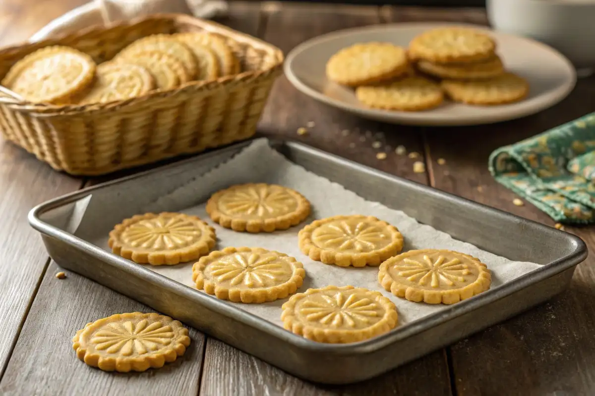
length the white ceramic plate please
1: 0.244 m
2: 0.411 m
1
Give me the direct distance from the golden cookie at (131, 342) to the white ceramic plate at (510, 48).
1: 0.830 m
2: 0.344 m
3: 1.289 m
4: 0.535 m
4
What's the end-to-end length of the golden cookie at (131, 342)?
1: 0.065 m
2: 0.023 m
3: 0.032 m
4: 0.046 m
1
